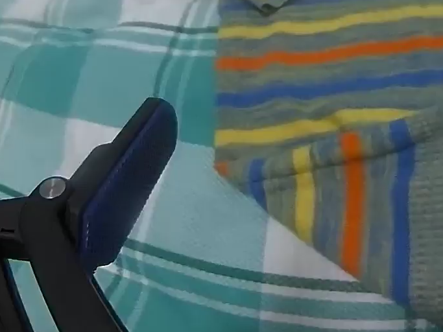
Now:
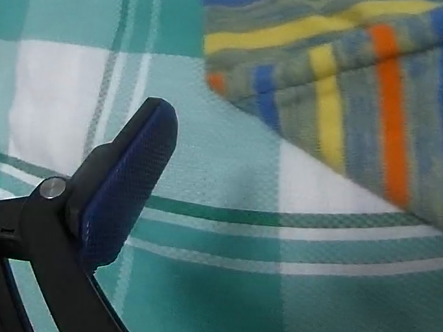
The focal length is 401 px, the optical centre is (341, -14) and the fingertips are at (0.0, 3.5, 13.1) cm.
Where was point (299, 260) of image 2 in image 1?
[275, 310]
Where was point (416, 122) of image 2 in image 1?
[372, 212]
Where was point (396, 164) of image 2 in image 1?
[353, 244]
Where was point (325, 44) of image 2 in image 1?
[307, 145]
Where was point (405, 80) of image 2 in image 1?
[367, 178]
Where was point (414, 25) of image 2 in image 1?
[376, 135]
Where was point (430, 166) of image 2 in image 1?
[380, 249]
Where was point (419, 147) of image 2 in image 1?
[372, 232]
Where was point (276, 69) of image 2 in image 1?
[266, 163]
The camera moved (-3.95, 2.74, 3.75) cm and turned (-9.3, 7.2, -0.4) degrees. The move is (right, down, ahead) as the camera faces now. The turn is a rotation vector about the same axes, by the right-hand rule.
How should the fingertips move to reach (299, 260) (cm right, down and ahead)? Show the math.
In image 1: (275, 310)
Lens distortion: too large to triangulate
Depth ≈ 13.4 cm
Right of the camera ≈ -1.7 cm
Down from the camera ≈ 11.1 cm
Offset = (right, down, depth) − fingertips = (-1.7, 11.1, 13.4) − (0.0, 3.5, 13.1) = (-1.7, 7.6, 0.3) cm
Between the fingers? no
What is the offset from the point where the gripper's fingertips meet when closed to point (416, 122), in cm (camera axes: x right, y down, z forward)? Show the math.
In image 1: (372, 212)
Lens distortion: large, but it mostly cancels out here
Without the rotation = (372, 212) rotated by (9.3, -7.2, 0.4) degrees = (320, 133)
Disparity in x = 320 − 416 = -96 px
Pixels from centre = 320 − 341 = -21 px
Depth = (focal length × move right − pixels from centre × move ahead) / disparity = (401 × (-3.95) − (-21) × 3.75) / (-96) = (-1583.95 − (-78.75)) / (-96) = -1505.2 / (-96) = 15.7 cm
Right of the camera ≈ 3.1 cm
Down from the camera ≈ 5.6 cm
Offset = (right, down, depth) − fingertips = (3.1, 5.6, 15.7) − (0.0, 3.5, 13.1) = (3.1, 2.1, 2.6) cm
Between the fingers? no
